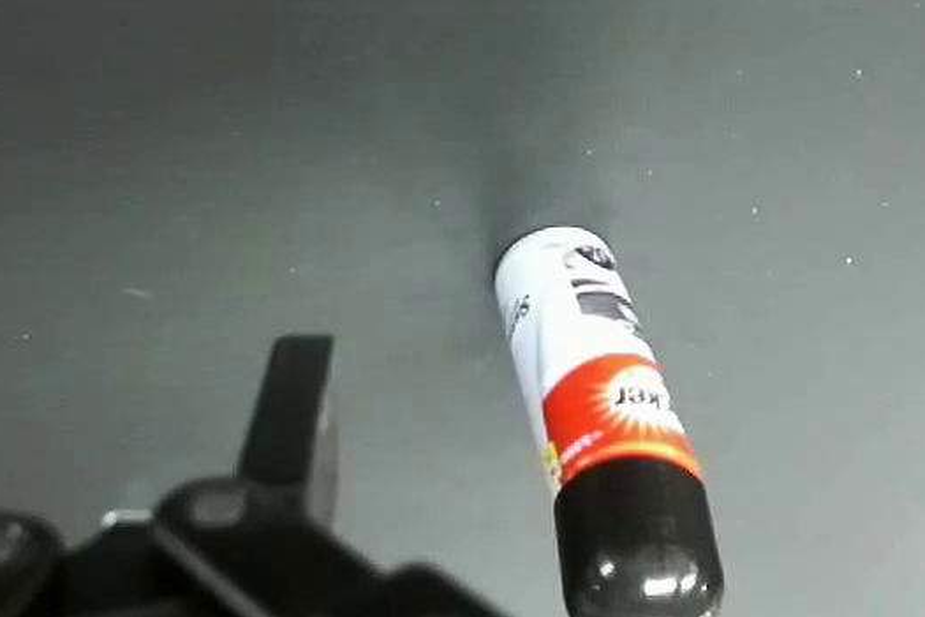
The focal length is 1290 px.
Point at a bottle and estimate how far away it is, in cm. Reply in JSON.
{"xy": [640, 561], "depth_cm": 40.4}
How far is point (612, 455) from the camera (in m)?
0.430
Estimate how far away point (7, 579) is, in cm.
10.3
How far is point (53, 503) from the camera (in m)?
0.597
